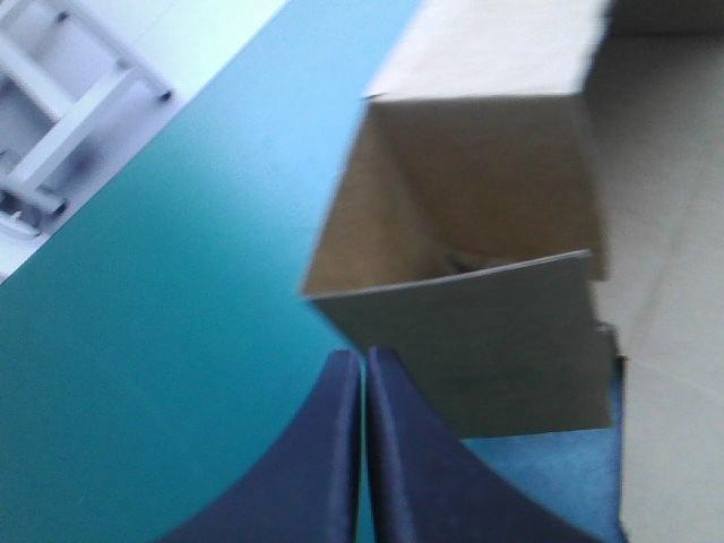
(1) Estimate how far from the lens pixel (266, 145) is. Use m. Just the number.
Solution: 0.543
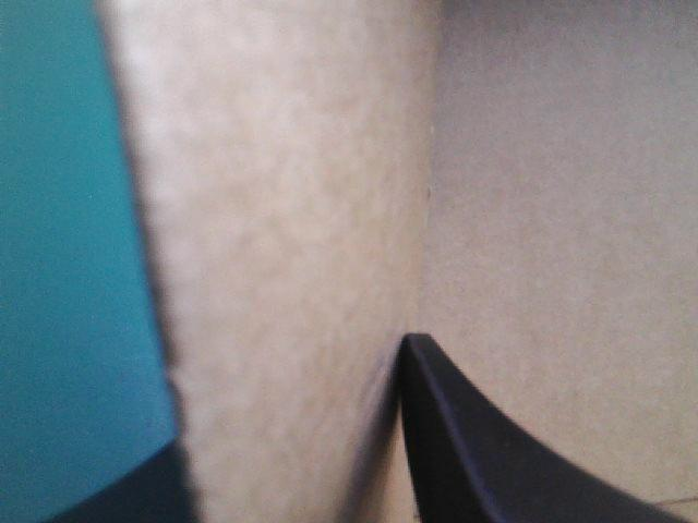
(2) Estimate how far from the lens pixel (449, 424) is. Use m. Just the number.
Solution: 0.081
